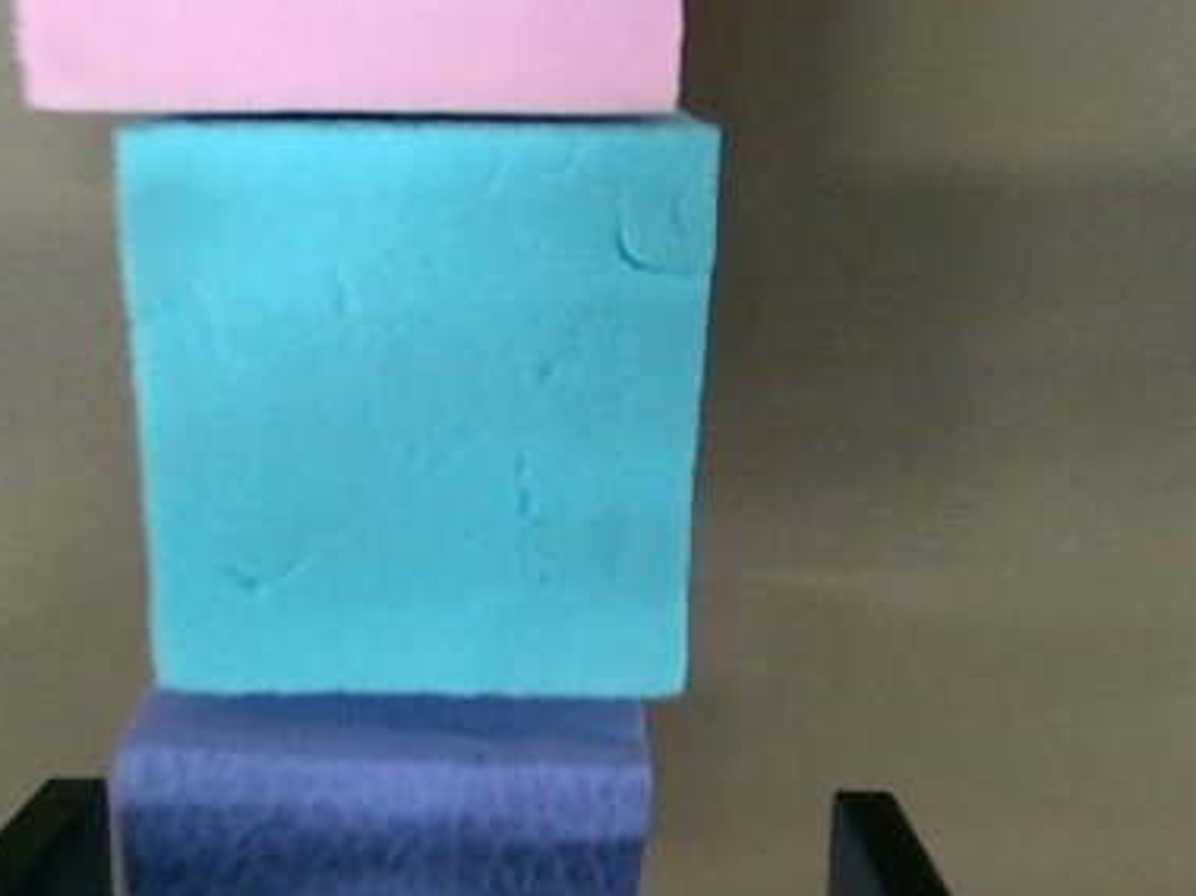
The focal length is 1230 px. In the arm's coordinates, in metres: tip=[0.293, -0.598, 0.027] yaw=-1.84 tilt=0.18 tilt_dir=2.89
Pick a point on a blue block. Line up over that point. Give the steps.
Blue block: at (424, 336)
Where the gripper would land: (472, 851)
Gap right in the picture ≈ 0.000 m
Gap up in the picture ≈ 0.076 m
Picture right, in the arm's axes = (cos(yaw), sin(yaw)) = (cos(-1.84), sin(-1.84)) = (-0.266, -0.964)
Picture up, in the arm's axes = (-sin(yaw), cos(yaw)) = (0.964, -0.266)
Move = gap right × picture right + gap up × picture up = 0.000 × (-0.266, -0.964) + 0.076 × (0.964, -0.266) = (0.073, -0.020) m
New position = tip + move = (0.293, -0.598) + (0.073, -0.020) = (0.366, -0.618) m
Distance to move = √(0.073² + (-0.020)²) = 0.076 m
Lined up before moving (within 0.02 m)? 0.076 ≥ 0.02, so no
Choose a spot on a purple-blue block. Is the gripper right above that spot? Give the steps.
Purple-blue block: at (383, 888)
Where the gripper would land: (472, 851)
Gap right in the picture ≈ -0.009 m
Gap up in the picture ≈ 0.012 m, after correcting for the viewing angle (in raw pixels, the point is below the landing spot)
Picture right, in the arm's axes = (cos(yaw), sin(yaw)) = (cos(-1.84), sin(-1.84)) = (-0.266, -0.964)
Picture up, in the arm's axes = (-sin(yaw), cos(yaw)) = (0.964, -0.266)
Move = gap right × picture right + gap up × picture up = -0.009 × (-0.266, -0.964) + 0.012 × (0.964, -0.266) = (0.014, 0.005) m
New position = tip + move = (0.293, -0.598) + (0.014, 0.005) = (0.307, -0.593) m
Distance to move = √(0.014² + 0.005²) = 0.015 m
Lined up (within 0.02 m)? 0.015 < 0.02, so yes
